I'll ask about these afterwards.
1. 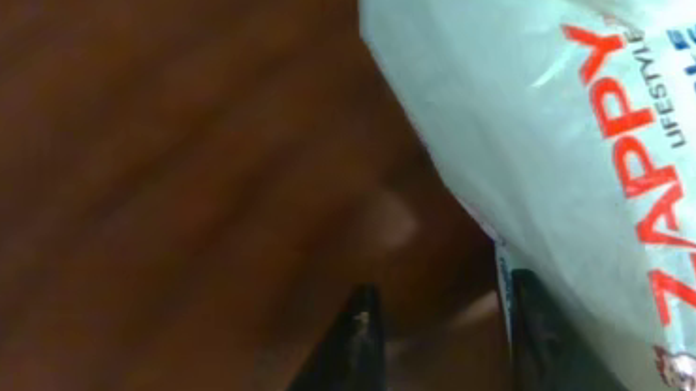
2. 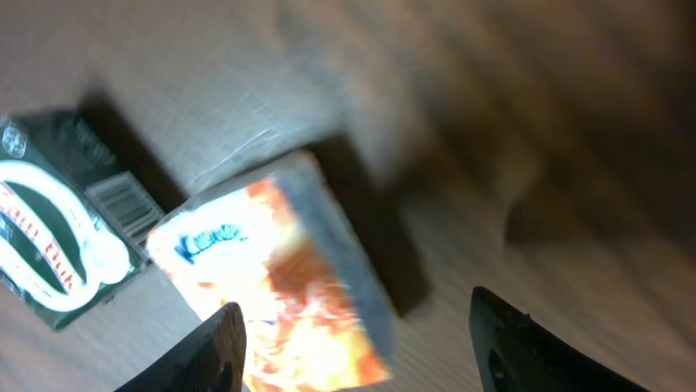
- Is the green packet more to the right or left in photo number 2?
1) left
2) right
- 1
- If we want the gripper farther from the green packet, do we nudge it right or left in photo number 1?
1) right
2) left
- 2
